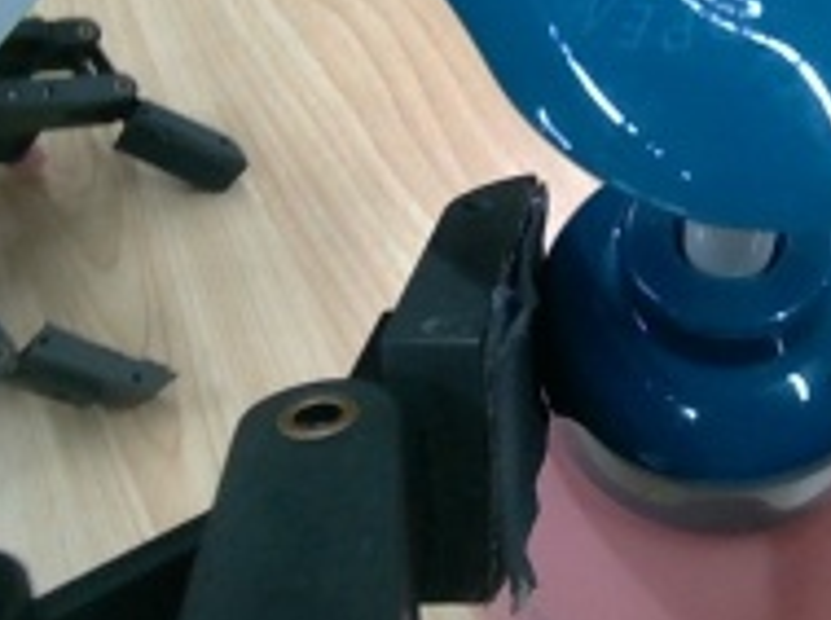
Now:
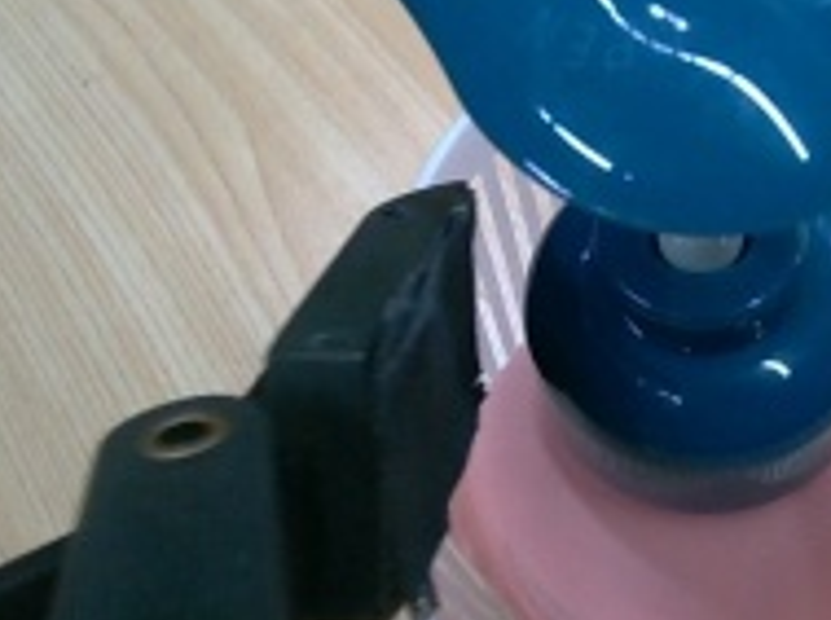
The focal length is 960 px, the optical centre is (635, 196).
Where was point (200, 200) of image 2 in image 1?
hidden
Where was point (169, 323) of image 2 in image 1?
hidden
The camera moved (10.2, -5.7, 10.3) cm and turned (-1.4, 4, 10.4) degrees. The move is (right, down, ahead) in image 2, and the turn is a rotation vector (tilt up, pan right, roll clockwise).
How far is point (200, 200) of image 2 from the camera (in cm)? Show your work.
In image 1: hidden, so can't triangulate
Estimated depth ≈ 27.3 cm
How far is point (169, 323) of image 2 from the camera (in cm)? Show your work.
In image 1: hidden, so can't triangulate
Estimated depth ≈ 25.1 cm
